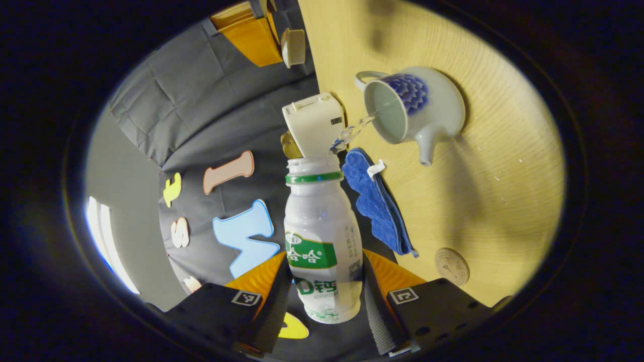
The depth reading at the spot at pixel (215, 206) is 64.3 cm.
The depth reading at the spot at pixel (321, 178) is 9.5 cm.
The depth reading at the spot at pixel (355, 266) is 10.0 cm.
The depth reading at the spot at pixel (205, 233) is 61.6 cm.
